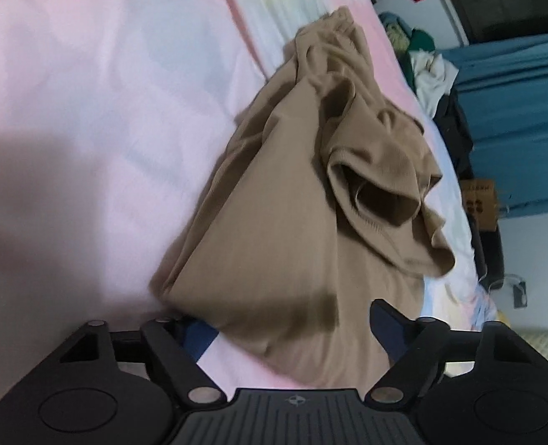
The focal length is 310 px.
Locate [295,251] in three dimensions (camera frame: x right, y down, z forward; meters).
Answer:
(0.010, 0.014, 0.156)

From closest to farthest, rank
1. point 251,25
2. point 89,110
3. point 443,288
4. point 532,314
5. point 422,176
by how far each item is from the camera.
1. point 89,110
2. point 251,25
3. point 422,176
4. point 443,288
5. point 532,314

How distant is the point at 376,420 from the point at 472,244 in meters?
1.562

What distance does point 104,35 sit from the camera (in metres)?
0.118

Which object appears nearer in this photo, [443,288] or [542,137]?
[443,288]

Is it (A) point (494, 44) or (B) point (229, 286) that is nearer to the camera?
(B) point (229, 286)

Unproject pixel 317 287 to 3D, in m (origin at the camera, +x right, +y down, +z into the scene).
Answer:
(0.023, 0.034, 0.161)

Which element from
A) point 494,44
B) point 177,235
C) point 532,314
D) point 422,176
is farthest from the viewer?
point 532,314

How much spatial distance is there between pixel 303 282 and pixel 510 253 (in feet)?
7.382

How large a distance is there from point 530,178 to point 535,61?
0.869m

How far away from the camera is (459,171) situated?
140.0cm

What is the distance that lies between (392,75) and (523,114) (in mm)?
1574

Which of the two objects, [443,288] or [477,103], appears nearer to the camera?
[443,288]

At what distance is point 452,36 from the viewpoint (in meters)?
1.288

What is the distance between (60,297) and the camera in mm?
97

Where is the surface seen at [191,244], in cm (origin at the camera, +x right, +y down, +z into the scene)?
(-3.8, 1.0, 14.1)

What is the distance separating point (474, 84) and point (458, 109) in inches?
14.70

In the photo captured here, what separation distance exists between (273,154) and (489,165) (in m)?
2.113

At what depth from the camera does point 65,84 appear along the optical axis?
0.105 m

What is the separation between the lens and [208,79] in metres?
0.170

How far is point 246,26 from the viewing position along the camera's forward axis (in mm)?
204

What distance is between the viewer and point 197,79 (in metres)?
0.164

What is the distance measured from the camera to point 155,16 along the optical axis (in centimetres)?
14.2
